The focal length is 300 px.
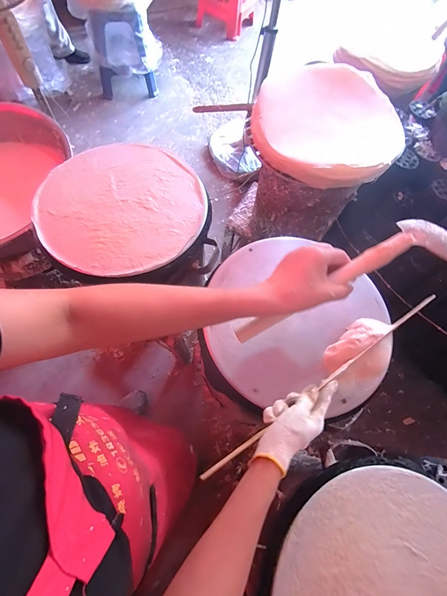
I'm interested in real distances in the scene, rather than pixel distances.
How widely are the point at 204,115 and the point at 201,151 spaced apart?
0.327m

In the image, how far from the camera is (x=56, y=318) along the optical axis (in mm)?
280

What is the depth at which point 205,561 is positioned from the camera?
1.097 feet

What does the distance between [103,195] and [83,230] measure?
0.100m

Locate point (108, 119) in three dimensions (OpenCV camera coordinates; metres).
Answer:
(-0.753, -1.170, 1.944)

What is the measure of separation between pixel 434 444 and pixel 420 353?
0.430 metres

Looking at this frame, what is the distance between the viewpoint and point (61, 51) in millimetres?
1951

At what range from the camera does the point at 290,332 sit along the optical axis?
22.75 inches

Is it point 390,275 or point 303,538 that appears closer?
point 303,538

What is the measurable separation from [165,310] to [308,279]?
16.3cm

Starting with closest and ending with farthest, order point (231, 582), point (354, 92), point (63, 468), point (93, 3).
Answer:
point (63, 468), point (231, 582), point (354, 92), point (93, 3)

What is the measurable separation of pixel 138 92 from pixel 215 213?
1.122 metres

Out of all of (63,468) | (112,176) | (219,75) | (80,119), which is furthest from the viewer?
(219,75)

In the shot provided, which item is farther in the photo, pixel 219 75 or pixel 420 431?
pixel 219 75

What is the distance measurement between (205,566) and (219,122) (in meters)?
2.254

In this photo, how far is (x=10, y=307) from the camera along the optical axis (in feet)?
0.794

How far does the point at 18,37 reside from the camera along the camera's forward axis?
877 millimetres

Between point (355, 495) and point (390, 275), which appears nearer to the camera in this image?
point (355, 495)

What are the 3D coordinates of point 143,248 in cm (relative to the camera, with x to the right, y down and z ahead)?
(-17.1, -10.6, 63.1)

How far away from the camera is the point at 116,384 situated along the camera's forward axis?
4.276 feet

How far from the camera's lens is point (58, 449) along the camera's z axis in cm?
25.4

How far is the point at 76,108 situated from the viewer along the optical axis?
74.63 inches

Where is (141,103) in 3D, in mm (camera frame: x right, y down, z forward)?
(-543, -1294, 1974)
